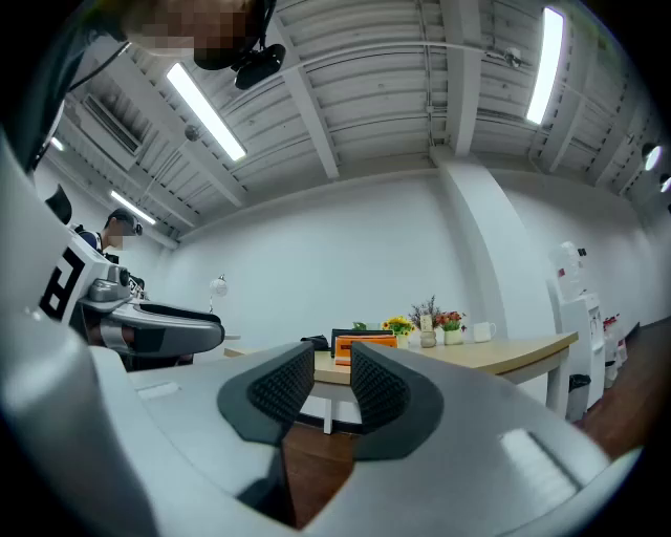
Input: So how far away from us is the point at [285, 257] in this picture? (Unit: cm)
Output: 186.9 cm
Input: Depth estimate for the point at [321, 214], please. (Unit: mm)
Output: 1968 mm
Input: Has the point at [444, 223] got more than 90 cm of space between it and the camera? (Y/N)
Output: Y
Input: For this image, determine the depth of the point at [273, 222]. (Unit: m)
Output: 2.187 m
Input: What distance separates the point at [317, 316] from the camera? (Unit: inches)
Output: 58.2 in
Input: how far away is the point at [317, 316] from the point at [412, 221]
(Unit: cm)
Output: 139.9 cm
